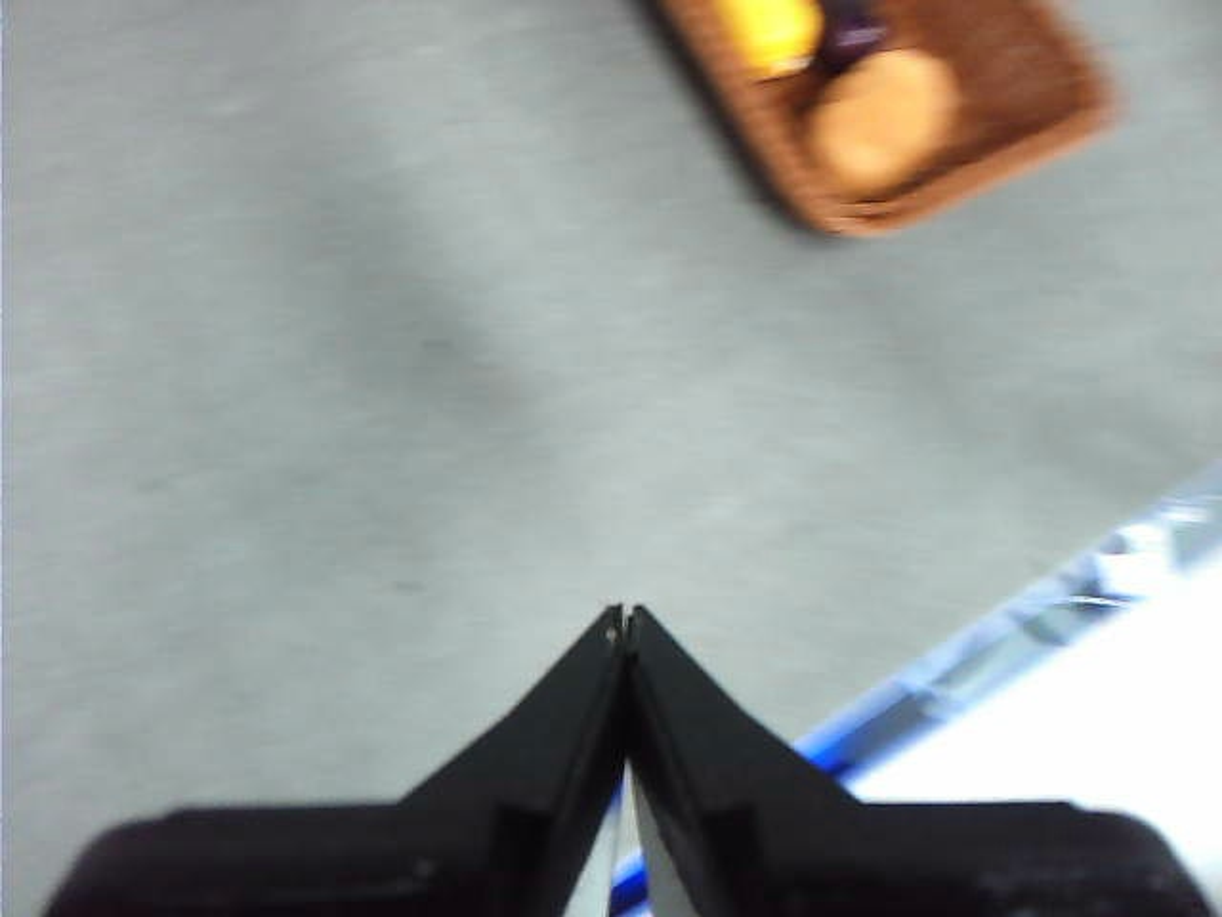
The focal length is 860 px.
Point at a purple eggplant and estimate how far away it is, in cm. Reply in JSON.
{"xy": [852, 29], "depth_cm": 48.5}
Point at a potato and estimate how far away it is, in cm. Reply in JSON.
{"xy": [883, 117], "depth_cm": 46.5}
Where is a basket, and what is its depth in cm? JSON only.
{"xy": [1030, 85], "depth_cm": 50.5}
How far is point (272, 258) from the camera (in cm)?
44.2
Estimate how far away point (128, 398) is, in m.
0.41
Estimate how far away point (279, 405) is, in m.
0.42
